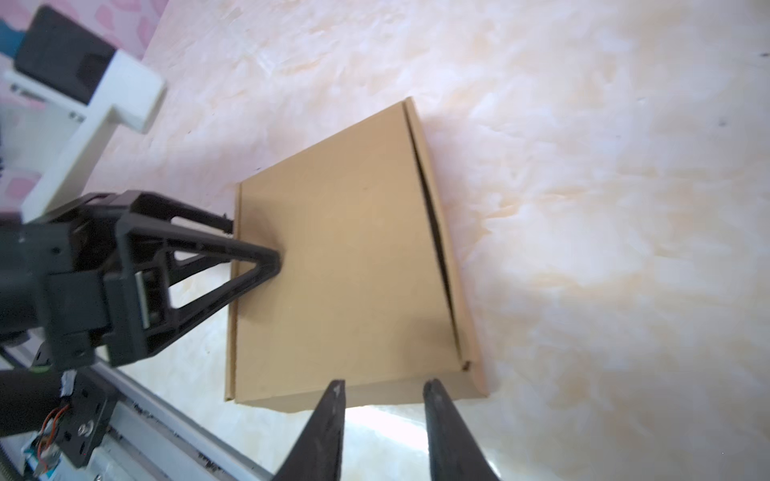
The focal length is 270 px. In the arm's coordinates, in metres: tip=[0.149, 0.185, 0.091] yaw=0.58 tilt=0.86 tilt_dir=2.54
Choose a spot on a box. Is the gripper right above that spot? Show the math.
Box: at (362, 316)
Spot straight below the gripper: (415, 380)
Error right in the picture ≈ -0.029 m
Error up in the picture ≈ 0.027 m
Picture right, in the arm's axes = (cos(yaw), sin(yaw)) = (cos(0.58), sin(0.58)) = (0.836, 0.548)
Picture up, in the arm's axes = (-sin(yaw), cos(yaw)) = (-0.548, 0.836)
Move = error right × picture right + error up × picture up = -0.029 × (0.836, 0.548) + 0.027 × (-0.548, 0.836) = (-0.039, 0.007) m
New position = tip + move = (0.149, 0.185) + (-0.039, 0.007) = (0.110, 0.192) m
Distance to move = √((-0.039)² + 0.007²) = 0.040 m
Lined up (within 0.02 m)? 0.040 ≥ 0.02, so no
